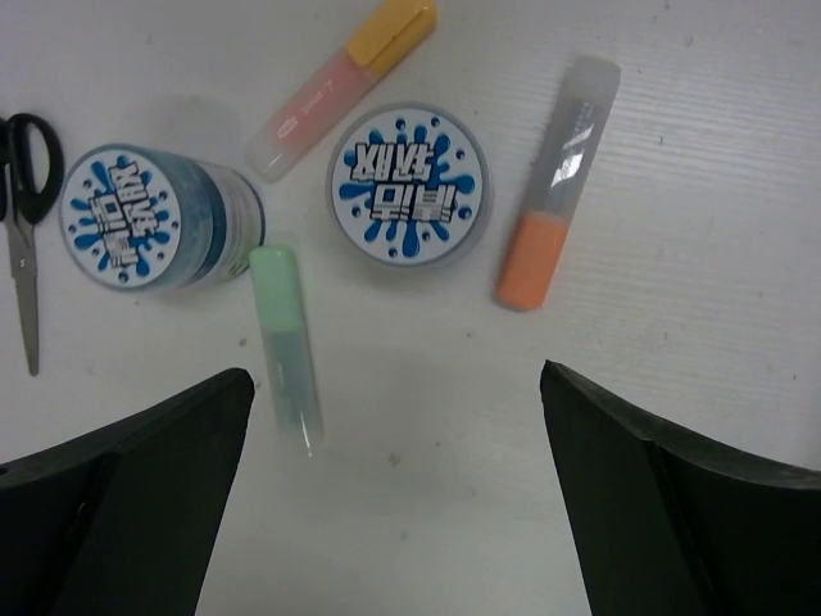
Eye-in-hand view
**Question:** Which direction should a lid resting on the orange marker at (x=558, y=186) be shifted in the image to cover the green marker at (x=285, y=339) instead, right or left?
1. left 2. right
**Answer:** 1. left

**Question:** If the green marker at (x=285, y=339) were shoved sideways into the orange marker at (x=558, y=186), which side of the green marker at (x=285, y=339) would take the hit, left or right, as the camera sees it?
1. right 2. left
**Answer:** 1. right

